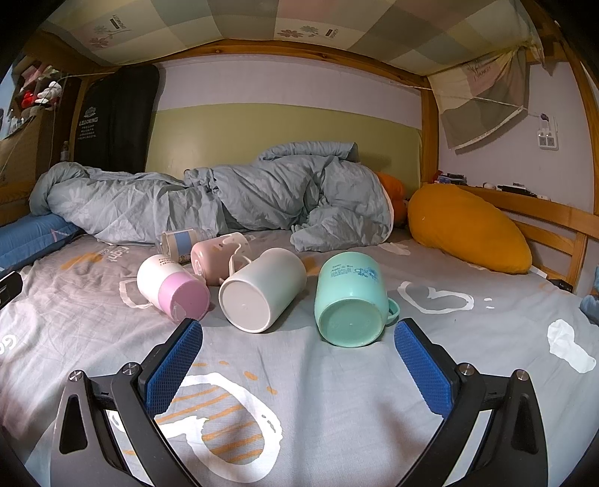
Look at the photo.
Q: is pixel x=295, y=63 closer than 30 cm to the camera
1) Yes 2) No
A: 2
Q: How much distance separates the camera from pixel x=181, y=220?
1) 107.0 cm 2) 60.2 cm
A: 2
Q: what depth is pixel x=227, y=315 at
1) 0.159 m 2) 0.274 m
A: 2
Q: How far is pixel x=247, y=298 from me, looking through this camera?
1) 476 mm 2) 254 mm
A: 2
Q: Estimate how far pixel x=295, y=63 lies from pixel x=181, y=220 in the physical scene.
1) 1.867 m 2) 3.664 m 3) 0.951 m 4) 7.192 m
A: 3
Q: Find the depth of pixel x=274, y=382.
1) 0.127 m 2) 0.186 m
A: 2
